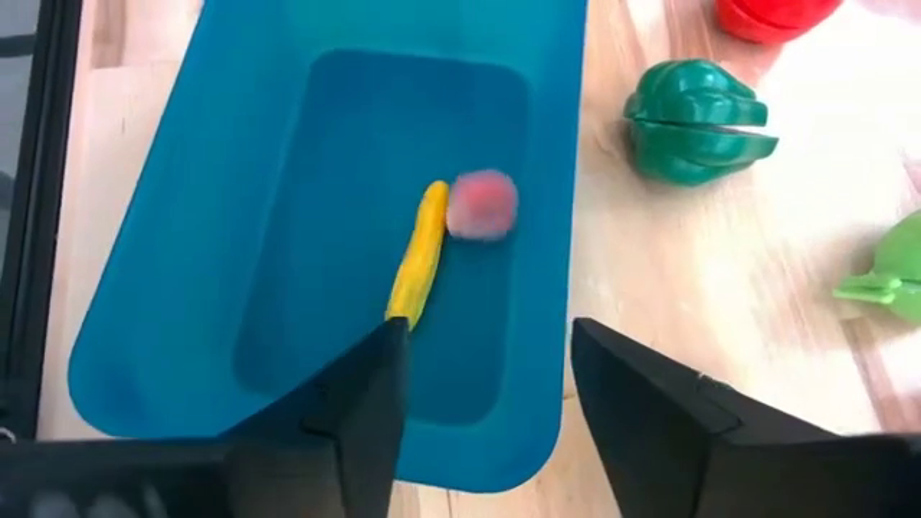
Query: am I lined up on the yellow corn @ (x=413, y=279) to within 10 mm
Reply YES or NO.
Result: NO.
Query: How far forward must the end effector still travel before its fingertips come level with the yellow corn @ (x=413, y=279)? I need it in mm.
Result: About 72 mm.
